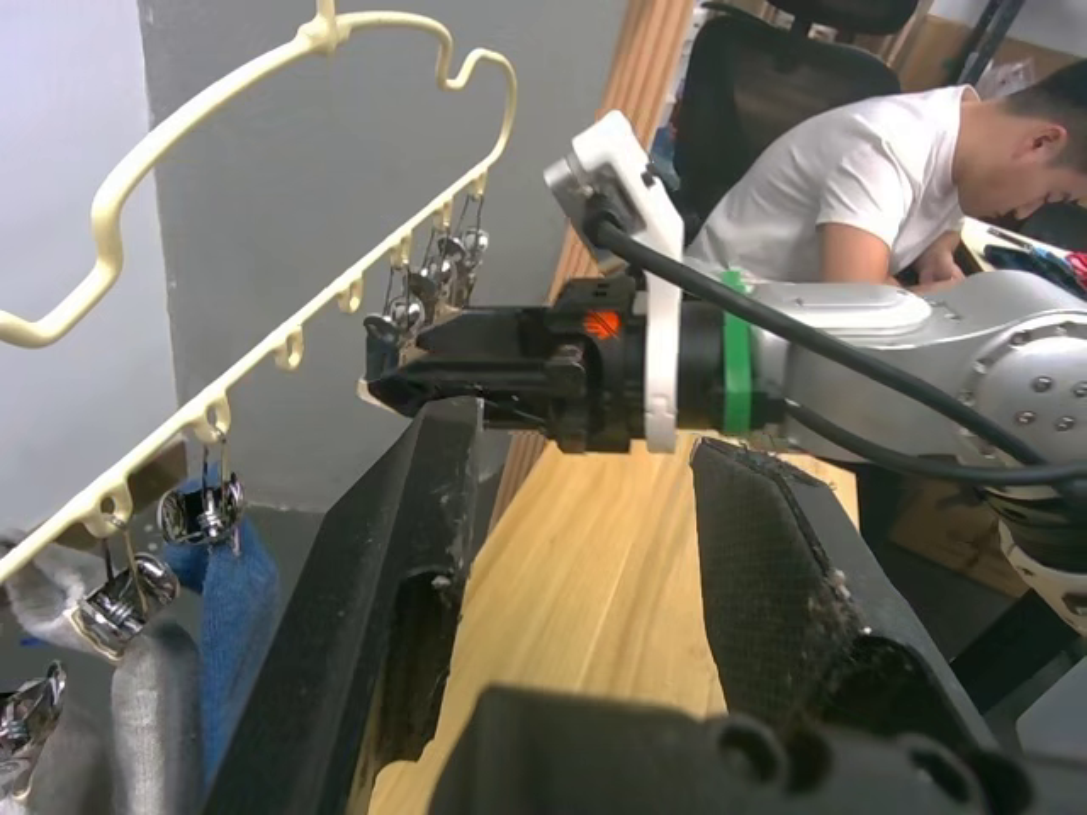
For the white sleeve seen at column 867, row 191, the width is 0.112 meters.
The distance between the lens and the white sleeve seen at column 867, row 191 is 0.900 meters.
